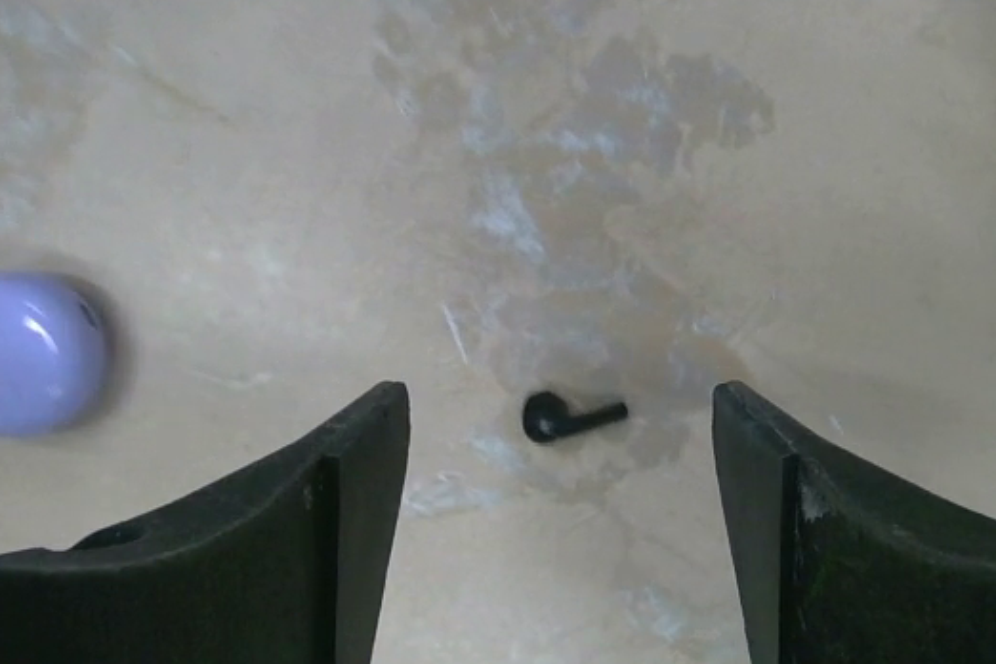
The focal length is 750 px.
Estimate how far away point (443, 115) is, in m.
0.234
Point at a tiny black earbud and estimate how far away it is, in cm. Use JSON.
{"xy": [550, 420], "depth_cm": 23.2}
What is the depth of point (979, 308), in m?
0.237
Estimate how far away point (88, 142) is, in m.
0.234
